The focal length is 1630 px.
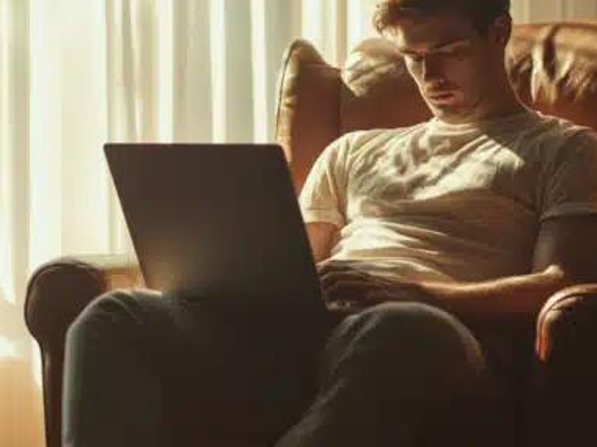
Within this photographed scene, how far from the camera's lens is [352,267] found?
2.42 m

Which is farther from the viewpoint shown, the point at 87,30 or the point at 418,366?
the point at 87,30

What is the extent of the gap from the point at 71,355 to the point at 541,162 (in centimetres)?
84

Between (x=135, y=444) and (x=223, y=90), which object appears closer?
(x=135, y=444)

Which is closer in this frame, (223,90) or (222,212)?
(222,212)

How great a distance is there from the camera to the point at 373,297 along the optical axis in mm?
2302

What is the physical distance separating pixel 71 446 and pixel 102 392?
0.28ft

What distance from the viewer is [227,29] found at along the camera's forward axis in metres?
3.50

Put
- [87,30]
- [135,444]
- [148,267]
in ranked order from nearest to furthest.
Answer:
[135,444] → [148,267] → [87,30]

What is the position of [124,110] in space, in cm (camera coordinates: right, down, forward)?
(-37, -24, 344)

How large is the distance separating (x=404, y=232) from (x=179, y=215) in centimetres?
53

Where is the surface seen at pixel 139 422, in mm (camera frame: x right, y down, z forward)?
(-196, 245, 2015)

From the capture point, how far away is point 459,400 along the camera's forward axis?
6.95 feet

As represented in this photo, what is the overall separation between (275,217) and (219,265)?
0.44ft

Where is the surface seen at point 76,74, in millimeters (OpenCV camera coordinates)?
(-469, -315, 3447)

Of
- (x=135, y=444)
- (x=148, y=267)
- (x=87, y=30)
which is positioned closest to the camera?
(x=135, y=444)

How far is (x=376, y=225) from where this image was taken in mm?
2694

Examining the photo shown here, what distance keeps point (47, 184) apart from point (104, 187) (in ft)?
0.39

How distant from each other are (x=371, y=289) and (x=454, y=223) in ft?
1.12

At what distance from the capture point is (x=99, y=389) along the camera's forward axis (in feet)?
6.70

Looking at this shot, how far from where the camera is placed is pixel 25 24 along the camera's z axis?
11.1 ft

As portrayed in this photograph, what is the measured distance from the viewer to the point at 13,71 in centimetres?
339

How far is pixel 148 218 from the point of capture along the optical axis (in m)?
2.26
